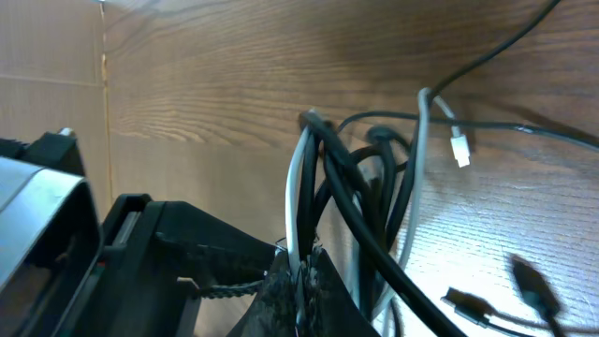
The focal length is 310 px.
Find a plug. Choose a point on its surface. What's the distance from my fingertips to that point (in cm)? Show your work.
Where the fingertips would meet: at (296, 278), depth ≈ 9.5 cm
Plug: at (460, 148), depth ≈ 23.7 cm
Forward = object depth - fingertip depth = 23.7 - 9.5 = 14.2 cm
Right of the fingertips ≈ 12.9 cm
Down from the fingertips ≈ -4.9 cm
Total distance = sqrt(forward^2 + right^2 + down^2) = sqrt(14.2^2 + 12.9^2 + (-4.9)^2) = 19.8 cm
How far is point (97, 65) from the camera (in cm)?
81.3
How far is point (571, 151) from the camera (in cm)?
19.3
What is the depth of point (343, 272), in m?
0.323
